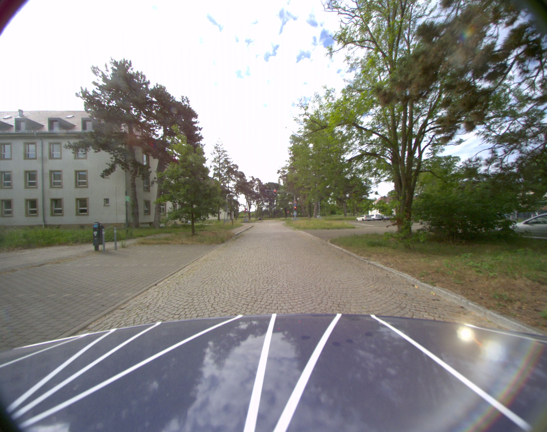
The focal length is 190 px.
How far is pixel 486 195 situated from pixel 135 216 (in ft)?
90.2

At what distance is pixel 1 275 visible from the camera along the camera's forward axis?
5.86m

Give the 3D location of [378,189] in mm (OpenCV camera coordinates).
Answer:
(6159, -1675, 11329)

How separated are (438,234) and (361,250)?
13.2 feet

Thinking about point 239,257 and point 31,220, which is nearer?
point 239,257

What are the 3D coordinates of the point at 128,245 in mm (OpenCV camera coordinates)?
(-8937, 1674, 11760)

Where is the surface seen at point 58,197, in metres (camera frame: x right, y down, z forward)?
(-26.53, -2.53, 23.61)

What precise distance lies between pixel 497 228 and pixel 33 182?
137ft

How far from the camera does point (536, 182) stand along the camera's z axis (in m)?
7.00

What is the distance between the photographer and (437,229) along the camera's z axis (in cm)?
865

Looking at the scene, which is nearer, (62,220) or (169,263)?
(169,263)

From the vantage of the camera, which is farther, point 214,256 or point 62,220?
point 62,220

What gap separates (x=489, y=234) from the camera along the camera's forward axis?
294 inches

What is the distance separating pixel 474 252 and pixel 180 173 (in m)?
15.4

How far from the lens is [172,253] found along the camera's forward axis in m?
9.48

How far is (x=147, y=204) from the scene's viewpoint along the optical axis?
28502 mm

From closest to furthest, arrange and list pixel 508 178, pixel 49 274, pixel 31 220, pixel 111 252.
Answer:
pixel 49 274
pixel 508 178
pixel 111 252
pixel 31 220

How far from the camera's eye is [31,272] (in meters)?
6.26

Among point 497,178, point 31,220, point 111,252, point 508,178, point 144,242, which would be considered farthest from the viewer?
point 31,220

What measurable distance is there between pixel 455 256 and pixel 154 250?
43.7 feet

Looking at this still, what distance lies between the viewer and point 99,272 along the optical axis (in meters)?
6.34

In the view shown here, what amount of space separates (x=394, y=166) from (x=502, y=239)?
5.00 metres

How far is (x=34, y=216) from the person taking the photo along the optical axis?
23587mm
